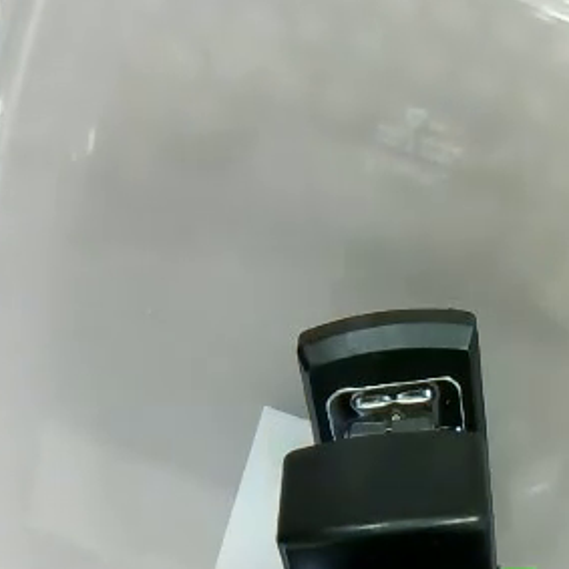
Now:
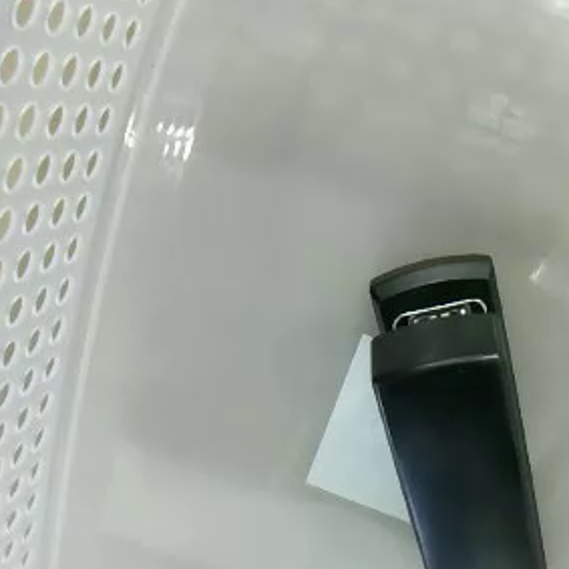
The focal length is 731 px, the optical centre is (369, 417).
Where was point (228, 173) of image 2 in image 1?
[95, 223]
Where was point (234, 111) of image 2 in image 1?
[97, 148]
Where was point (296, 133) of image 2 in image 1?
[170, 170]
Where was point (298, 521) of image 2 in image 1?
out of view
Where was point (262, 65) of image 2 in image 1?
[126, 89]
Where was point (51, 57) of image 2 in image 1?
out of view
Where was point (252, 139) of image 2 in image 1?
[120, 180]
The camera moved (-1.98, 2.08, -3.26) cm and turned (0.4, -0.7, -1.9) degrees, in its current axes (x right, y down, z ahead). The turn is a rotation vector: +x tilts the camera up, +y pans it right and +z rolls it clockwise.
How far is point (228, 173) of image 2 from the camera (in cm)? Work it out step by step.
Same point in image 1: (95, 223)
Lens distortion: too large to triangulate
Depth by eye ≈ 18.4 cm
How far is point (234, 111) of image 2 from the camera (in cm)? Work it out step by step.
Same point in image 1: (97, 148)
Lens distortion: too large to triangulate
Depth by eye ≈ 17.8 cm
